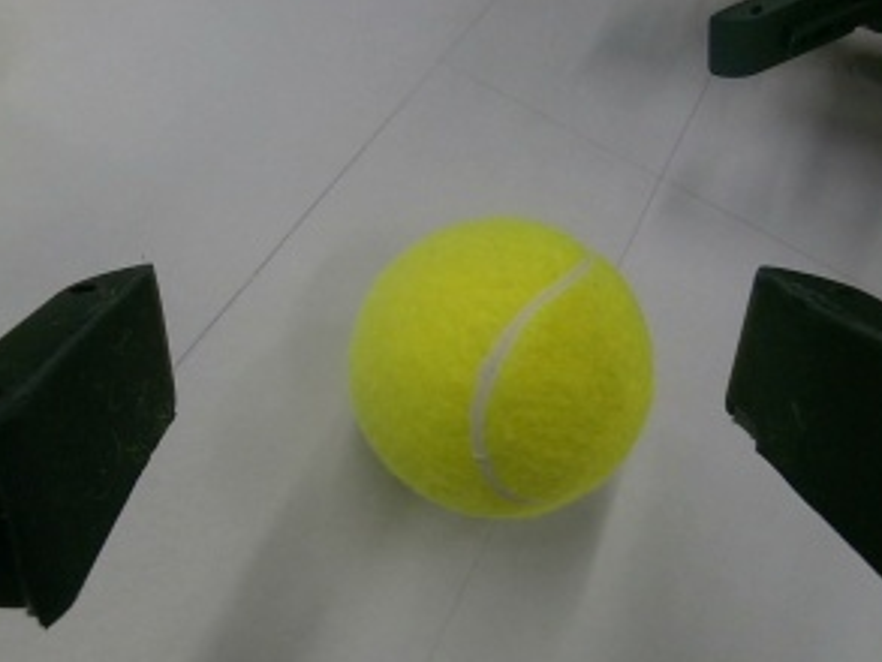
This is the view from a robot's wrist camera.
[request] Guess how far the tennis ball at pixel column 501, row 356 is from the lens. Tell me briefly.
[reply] That's 11.9 centimeters.
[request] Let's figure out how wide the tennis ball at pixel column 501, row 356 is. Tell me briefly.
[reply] roughly 6.2 centimeters
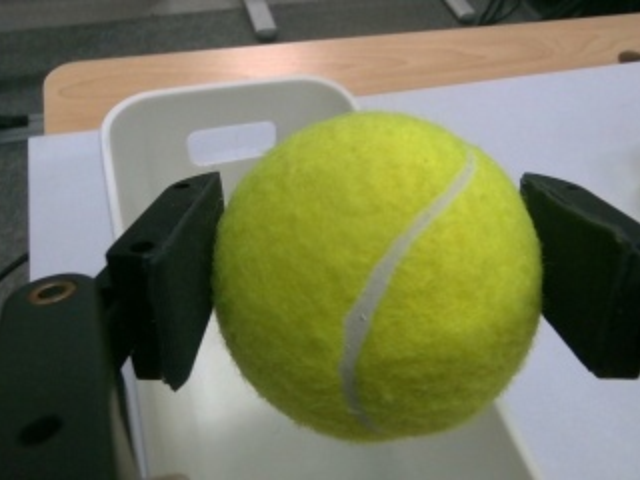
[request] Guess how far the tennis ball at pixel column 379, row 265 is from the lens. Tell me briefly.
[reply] That's 7.4 centimeters.
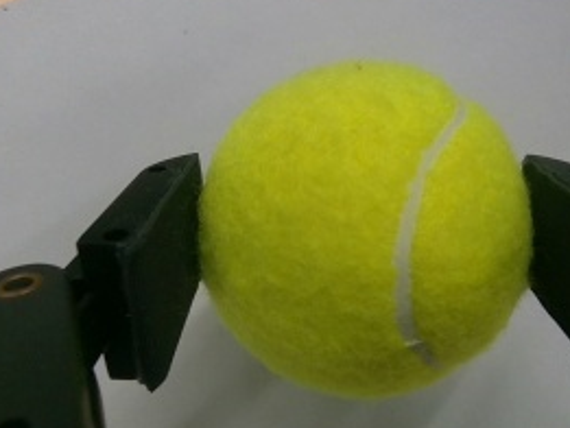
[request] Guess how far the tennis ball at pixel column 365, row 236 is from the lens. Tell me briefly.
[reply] That's 8.0 centimeters.
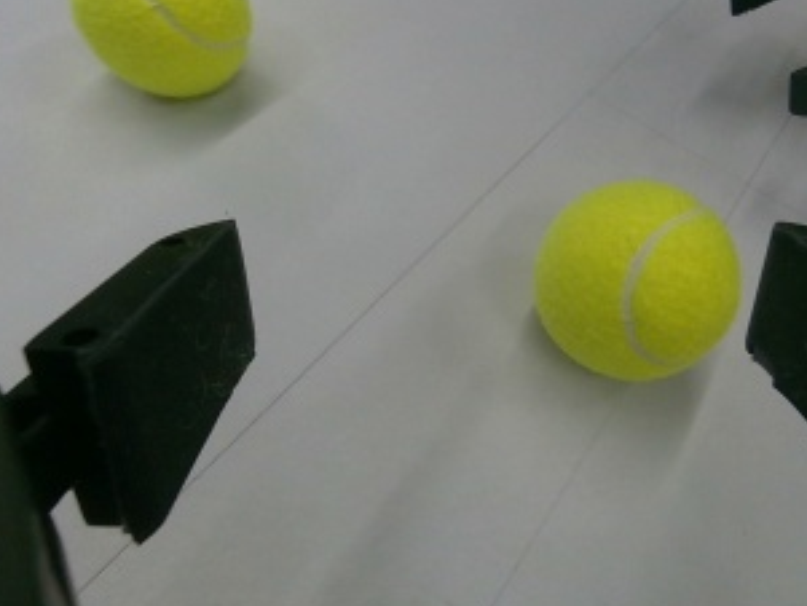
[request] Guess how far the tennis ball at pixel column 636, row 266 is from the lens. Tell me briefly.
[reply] That's 16.8 centimeters.
